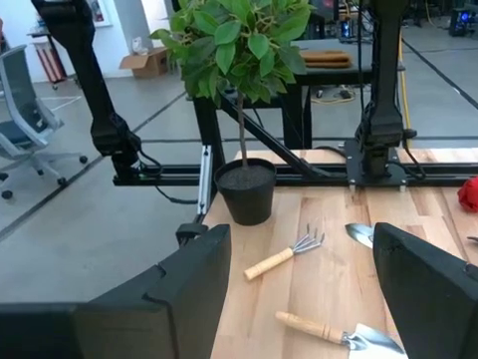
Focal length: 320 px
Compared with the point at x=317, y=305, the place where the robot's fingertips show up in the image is higher.
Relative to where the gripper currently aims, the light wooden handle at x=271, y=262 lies 1.5 cm to the left and 25.7 cm down.
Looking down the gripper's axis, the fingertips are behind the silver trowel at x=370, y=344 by 21.0 cm.
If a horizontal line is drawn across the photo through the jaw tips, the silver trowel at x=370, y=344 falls below it.
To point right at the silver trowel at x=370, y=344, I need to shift 11.2 cm to the right and 27.8 cm down.
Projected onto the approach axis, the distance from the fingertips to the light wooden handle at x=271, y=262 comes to 35.6 cm.
